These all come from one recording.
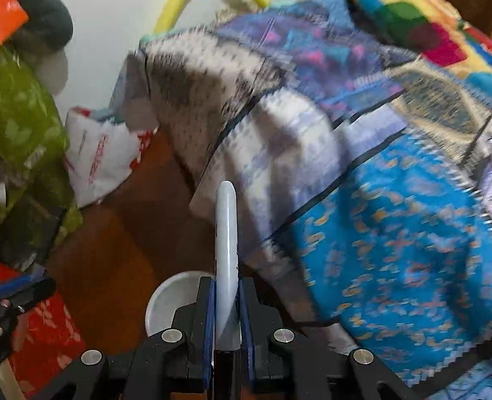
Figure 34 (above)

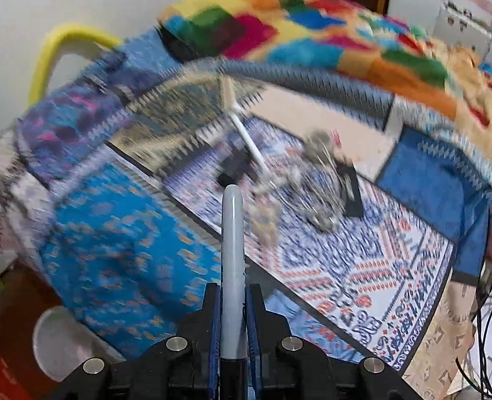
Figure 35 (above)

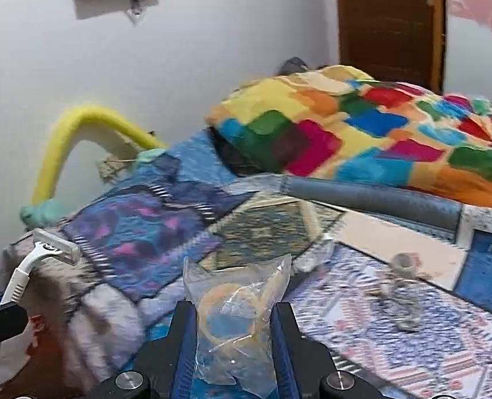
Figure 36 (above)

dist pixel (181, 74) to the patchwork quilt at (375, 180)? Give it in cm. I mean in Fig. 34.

The distance is about 25.0 cm.

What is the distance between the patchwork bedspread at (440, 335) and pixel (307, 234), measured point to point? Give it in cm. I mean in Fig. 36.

Straight line: 26.7 cm.

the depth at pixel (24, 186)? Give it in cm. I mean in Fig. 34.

That's 42.7 cm.

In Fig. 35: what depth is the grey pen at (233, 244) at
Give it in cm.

That's 12.2 cm.

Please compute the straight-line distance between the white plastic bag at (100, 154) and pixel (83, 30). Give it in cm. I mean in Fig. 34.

Around 48.0 cm, point to point.

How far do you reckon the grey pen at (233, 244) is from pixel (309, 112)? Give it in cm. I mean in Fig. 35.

My estimate is 31.2 cm.

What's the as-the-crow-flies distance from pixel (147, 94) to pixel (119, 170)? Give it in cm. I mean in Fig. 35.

Close to 19.2 cm.

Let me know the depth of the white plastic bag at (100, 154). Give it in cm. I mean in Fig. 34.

Close to 69.9 cm.

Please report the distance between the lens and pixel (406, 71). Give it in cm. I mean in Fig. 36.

Depth: 256.3 cm.

